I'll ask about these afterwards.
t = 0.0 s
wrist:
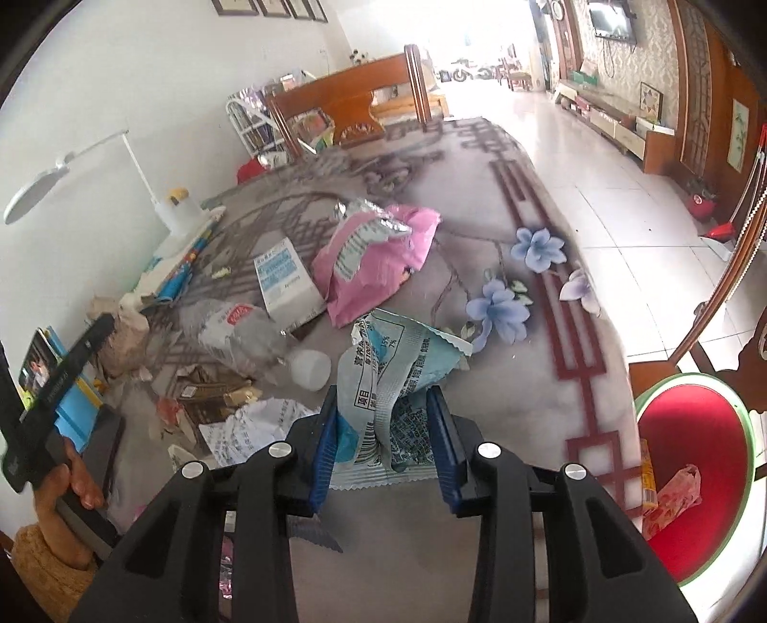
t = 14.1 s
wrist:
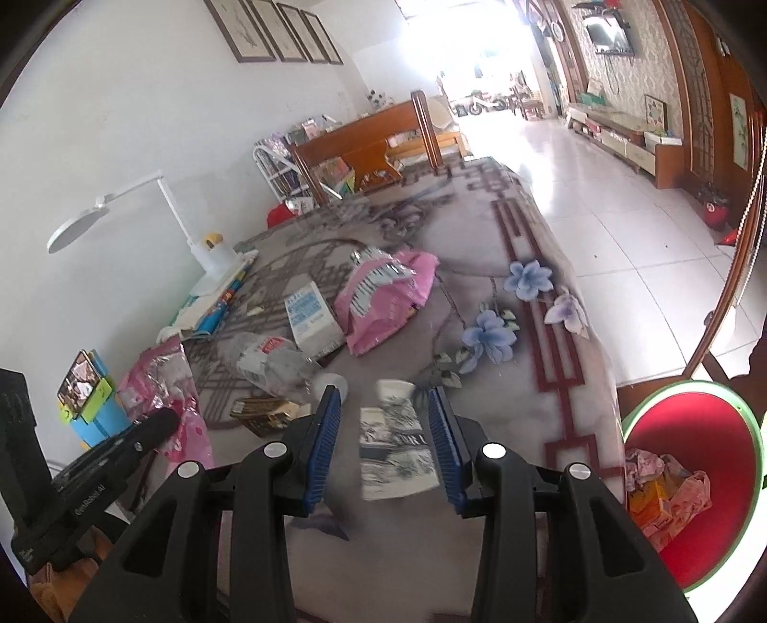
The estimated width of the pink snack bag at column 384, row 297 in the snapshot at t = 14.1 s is 3.1 in.
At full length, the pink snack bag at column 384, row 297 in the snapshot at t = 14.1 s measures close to 4.9 in.
